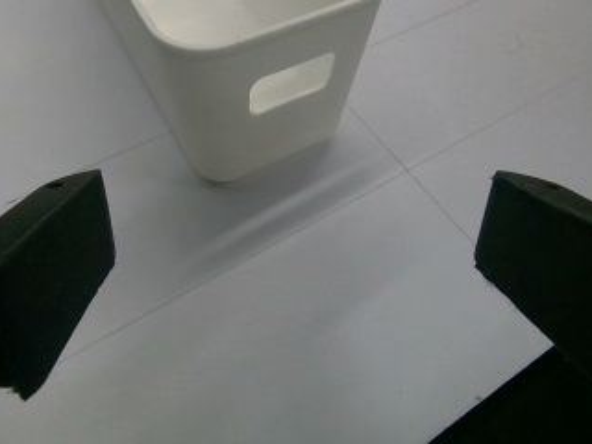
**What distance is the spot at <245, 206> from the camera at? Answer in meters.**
0.212 m from the camera.

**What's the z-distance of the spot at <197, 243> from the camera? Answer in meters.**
It's 0.200 m away.

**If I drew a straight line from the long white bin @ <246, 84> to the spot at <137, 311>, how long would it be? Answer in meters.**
Looks like 0.112 m.

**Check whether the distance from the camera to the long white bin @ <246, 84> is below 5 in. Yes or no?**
No

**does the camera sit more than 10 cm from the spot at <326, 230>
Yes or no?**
Yes

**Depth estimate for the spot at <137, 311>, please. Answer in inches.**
It's roughly 7.1 in from the lens.

